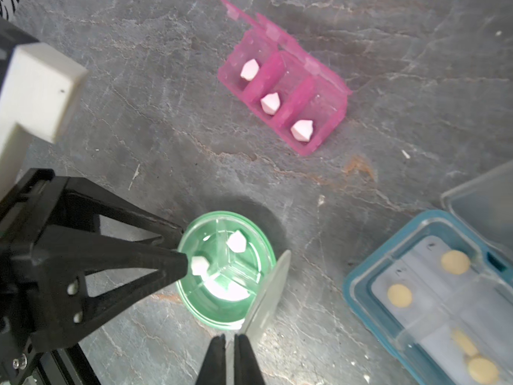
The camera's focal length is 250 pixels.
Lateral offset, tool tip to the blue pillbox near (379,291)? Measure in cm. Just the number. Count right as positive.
8.5
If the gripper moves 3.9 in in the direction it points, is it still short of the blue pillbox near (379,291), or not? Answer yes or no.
No.
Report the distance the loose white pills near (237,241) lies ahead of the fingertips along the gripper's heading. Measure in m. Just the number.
0.082
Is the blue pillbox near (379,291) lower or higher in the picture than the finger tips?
Higher.
